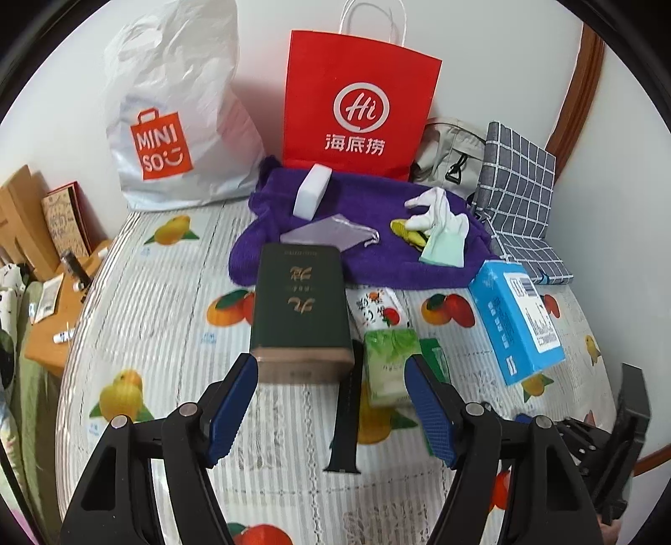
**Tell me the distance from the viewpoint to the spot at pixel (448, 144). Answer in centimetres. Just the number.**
38.3

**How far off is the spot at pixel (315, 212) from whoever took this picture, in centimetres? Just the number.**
36.9

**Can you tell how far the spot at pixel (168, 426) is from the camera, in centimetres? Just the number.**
6.1

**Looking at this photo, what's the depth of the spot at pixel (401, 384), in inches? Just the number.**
8.3

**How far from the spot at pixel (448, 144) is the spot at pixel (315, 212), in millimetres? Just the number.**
284

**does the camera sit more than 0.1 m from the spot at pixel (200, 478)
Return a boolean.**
False

